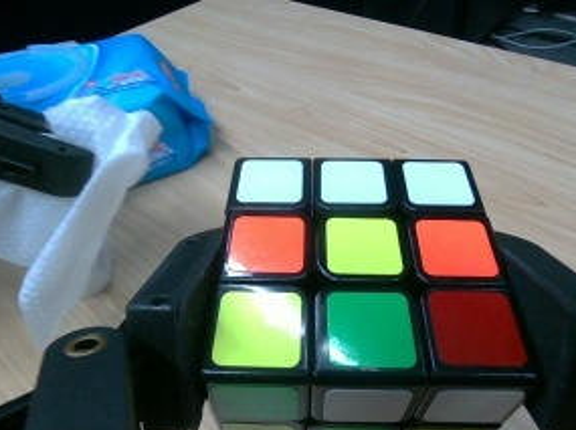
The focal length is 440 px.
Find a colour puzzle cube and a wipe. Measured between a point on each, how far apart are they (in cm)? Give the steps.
Colour puzzle cube: at (370, 366), depth ≈ 7.0 cm
Wipe: at (43, 219), depth ≈ 19.2 cm
Gap across the image ≈ 13.0 cm
Depth gap = 19.2 - 7.0 = 12.2 cm
Total distance = sqrt(gap across the image^2 + depth gap^2) = sqrt(13.0^2 + 12.2^2) = 17.8 cm
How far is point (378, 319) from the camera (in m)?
0.076
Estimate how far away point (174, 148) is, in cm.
30.5
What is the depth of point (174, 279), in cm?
7.4
